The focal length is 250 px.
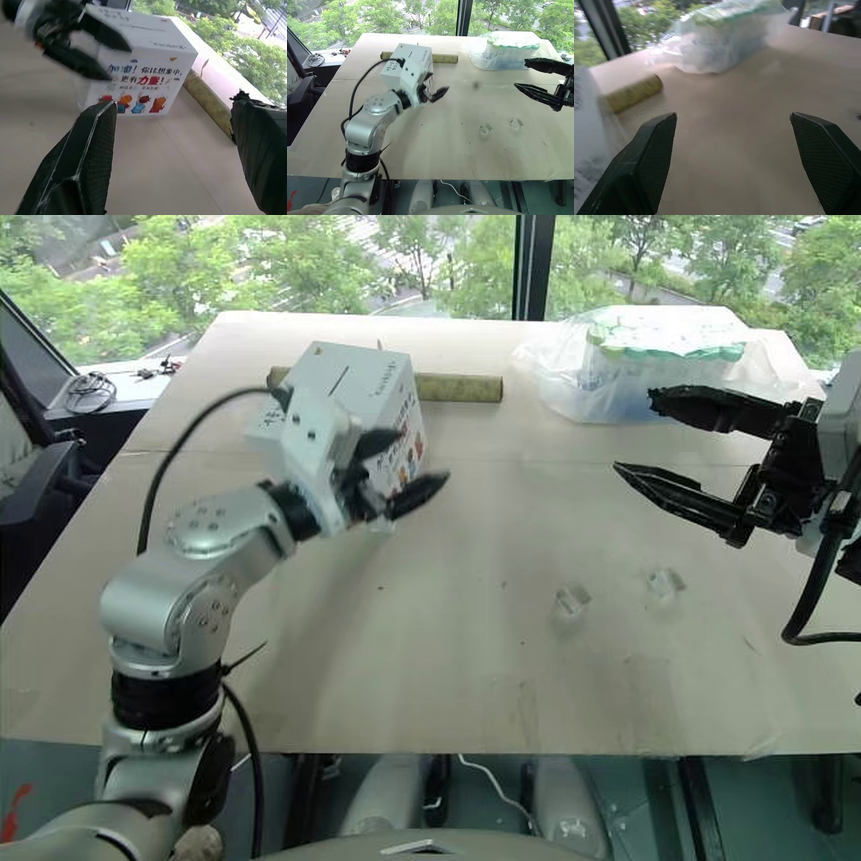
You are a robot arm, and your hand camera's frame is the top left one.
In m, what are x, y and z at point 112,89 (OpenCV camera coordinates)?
(-0.057, -0.033, 0.458)

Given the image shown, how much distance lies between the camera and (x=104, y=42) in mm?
381

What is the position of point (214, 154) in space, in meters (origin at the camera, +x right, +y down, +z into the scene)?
(0.137, 0.090, 0.496)

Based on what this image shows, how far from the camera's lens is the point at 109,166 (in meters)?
0.091

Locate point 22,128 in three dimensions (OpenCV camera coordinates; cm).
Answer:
(-18.1, 3.1, 37.9)

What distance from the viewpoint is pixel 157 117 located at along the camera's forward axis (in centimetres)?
52.1

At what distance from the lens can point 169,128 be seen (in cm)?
50.9

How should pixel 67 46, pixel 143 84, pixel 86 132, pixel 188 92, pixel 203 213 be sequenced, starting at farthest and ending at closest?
pixel 188 92 → pixel 143 84 → pixel 203 213 → pixel 67 46 → pixel 86 132

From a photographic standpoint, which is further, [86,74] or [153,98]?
[153,98]

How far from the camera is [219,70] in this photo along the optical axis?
2.344 feet

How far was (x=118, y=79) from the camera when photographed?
447mm

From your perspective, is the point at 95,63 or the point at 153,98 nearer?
the point at 95,63

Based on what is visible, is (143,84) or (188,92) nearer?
(143,84)

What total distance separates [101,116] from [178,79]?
42.4 centimetres

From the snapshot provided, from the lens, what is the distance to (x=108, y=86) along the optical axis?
0.449m

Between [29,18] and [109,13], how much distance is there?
201 millimetres

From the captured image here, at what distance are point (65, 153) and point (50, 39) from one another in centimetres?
26.8

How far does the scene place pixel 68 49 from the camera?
12.23 inches

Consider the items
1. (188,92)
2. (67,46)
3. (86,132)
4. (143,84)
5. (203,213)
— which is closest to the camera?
(86,132)

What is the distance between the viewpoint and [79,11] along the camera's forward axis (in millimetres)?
326

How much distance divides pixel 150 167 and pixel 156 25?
0.899ft

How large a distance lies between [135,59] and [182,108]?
0.640 feet

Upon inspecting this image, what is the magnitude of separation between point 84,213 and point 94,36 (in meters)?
0.332
